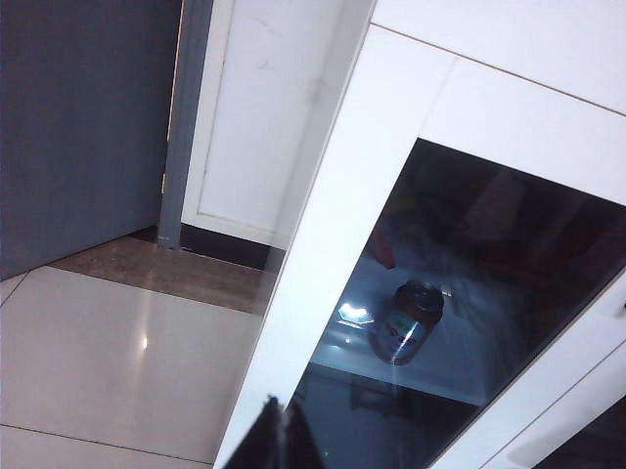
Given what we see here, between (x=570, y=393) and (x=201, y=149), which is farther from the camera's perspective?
(x=201, y=149)

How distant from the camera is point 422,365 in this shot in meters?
0.627

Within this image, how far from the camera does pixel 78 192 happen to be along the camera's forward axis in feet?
3.681

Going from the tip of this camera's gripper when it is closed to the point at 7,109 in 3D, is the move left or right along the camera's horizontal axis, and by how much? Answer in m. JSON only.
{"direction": "left", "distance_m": 0.587}

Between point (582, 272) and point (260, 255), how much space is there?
40.53 inches

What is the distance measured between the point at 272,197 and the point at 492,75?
0.953 m

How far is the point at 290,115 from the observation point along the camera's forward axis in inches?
43.99

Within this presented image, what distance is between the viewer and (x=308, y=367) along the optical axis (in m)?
0.626

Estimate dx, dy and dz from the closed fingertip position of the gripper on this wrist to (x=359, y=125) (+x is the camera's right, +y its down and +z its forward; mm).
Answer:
(42, -134, 290)

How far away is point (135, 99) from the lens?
42.12 inches

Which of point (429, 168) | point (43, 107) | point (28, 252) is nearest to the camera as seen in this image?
point (429, 168)

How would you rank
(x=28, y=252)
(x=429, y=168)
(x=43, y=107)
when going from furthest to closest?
(x=28, y=252), (x=43, y=107), (x=429, y=168)

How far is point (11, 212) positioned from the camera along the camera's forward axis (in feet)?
3.313

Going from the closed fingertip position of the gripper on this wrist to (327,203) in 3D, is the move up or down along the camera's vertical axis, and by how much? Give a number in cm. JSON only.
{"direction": "up", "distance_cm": 6.9}

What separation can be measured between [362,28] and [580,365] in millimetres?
482

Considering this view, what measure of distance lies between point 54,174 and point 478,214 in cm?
97.4

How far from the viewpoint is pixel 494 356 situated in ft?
1.927

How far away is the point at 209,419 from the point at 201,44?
86.9 cm

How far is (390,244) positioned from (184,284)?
96.1 centimetres

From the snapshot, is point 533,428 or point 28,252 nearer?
point 533,428

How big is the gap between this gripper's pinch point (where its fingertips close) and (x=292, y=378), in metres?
0.546

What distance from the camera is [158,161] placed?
1271mm

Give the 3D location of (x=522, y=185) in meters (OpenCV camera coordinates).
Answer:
(0.189, -0.047, 0.418)

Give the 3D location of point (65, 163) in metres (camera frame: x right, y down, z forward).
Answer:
(-0.593, -0.167, 1.032)

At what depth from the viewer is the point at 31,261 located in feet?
3.799

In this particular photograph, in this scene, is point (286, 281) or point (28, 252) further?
point (28, 252)

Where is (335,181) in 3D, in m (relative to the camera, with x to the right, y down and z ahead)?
(0.013, -0.052, 0.420)
